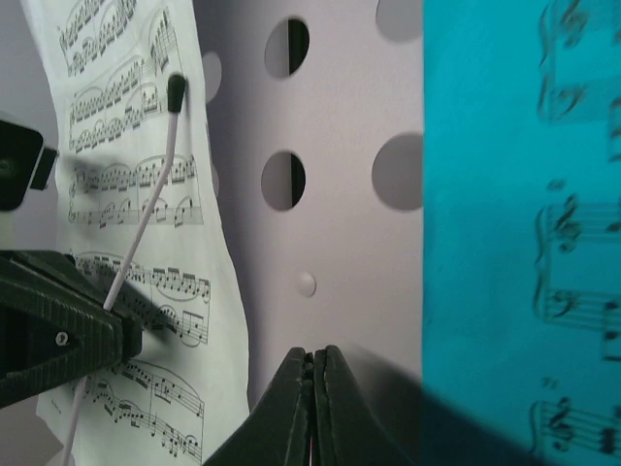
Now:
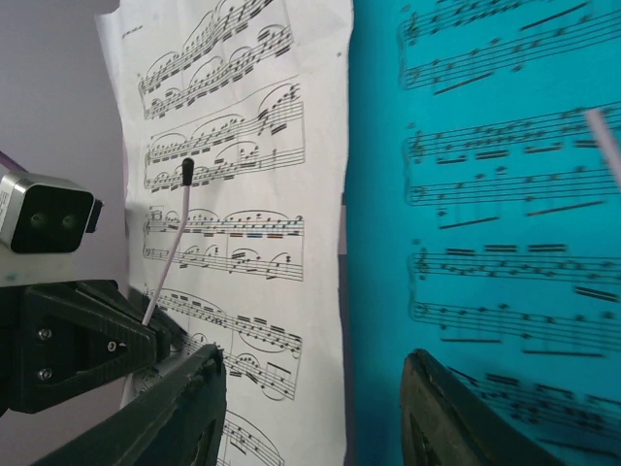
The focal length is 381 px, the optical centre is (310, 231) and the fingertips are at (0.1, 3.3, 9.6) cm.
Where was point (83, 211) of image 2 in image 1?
[29, 157]
